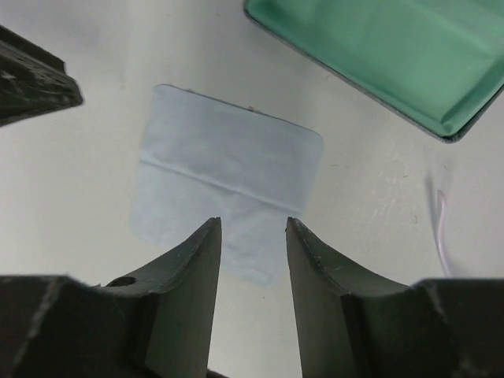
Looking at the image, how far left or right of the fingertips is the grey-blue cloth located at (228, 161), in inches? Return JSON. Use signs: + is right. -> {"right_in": -0.8}
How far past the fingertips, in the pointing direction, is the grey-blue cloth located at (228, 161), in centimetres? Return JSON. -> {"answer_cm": 8.9}
